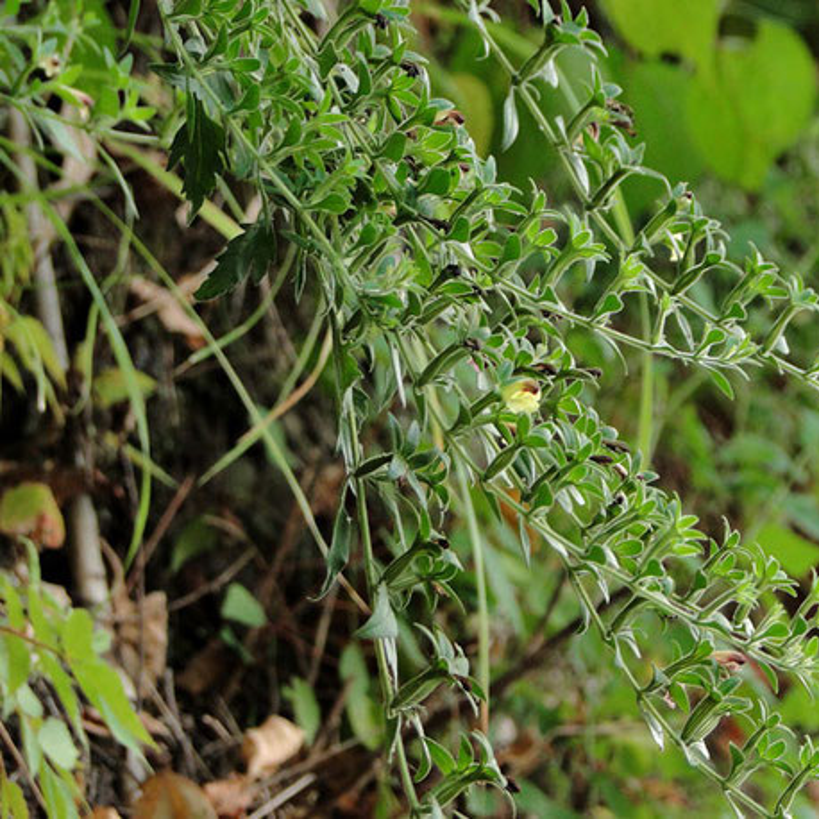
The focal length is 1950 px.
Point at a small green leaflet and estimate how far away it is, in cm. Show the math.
Location: (199, 152)
Opposite edges: (195, 97), (199, 208)
Apparent span = sqrt((199 - 195)^2 + (208 - 97)^2) = 111 px
True span: about 2.5 cm
Depth = focal length * true span / apparent span = 1950 * 2.5 / 111 = 43.9 cm
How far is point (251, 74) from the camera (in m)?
0.44
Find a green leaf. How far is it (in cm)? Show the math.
Location: (753, 102)
Opposite edges: (717, 172), (791, 29)
Apparent span = sqrt((791 - 717)^2 + (172 - 29)^2) = 161 px
True span: about 6.0 cm
Depth = focal length * true span / apparent span = 1950 * 6.0 / 161 = 72.7 cm
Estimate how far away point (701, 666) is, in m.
0.43
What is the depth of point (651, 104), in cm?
67.7
